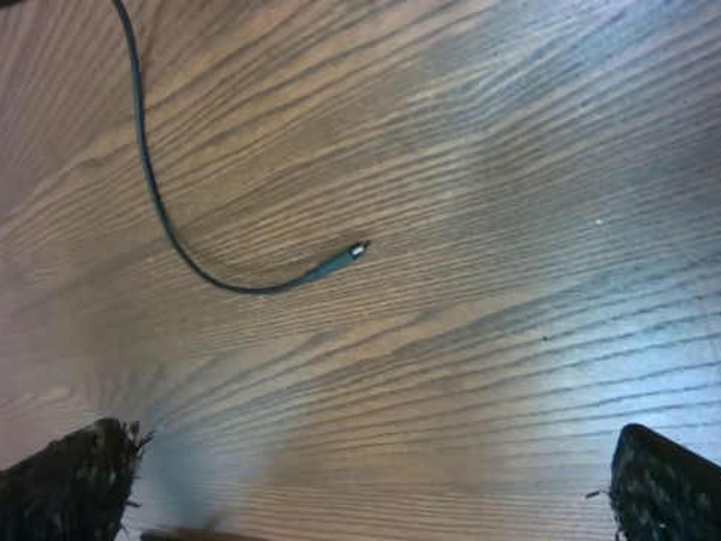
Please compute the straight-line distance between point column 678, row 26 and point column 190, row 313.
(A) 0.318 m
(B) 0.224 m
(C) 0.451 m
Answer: A
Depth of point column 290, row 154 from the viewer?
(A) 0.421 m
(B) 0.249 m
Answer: B
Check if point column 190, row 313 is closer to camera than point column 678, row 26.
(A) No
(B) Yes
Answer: A
